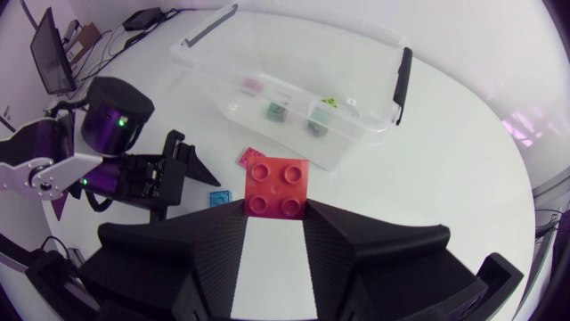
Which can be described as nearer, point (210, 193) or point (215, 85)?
point (215, 85)

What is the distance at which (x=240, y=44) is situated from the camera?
1.086ft

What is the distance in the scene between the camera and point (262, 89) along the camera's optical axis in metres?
0.181

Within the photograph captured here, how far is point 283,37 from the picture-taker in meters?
0.314

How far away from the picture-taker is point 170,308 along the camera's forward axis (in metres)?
0.025

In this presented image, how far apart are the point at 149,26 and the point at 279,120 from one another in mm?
798

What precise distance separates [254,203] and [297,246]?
0.213 meters

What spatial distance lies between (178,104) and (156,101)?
0.079 m

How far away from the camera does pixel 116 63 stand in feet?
1.818

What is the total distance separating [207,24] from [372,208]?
0.383 metres

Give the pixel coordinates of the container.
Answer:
(351, 142)

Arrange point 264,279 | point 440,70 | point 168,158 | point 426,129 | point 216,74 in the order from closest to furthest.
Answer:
point 168,158, point 216,74, point 264,279, point 426,129, point 440,70

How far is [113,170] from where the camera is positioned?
16.1 centimetres

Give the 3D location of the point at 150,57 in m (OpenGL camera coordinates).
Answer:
(-0.412, 0.303, -0.519)

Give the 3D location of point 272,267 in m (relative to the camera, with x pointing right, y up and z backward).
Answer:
(-0.007, -0.171, -0.261)

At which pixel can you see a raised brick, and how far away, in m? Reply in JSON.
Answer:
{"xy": [278, 189], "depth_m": 0.099}

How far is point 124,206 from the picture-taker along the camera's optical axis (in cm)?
31.5

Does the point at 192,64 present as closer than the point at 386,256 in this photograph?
No

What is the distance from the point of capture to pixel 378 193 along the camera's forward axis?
294 mm
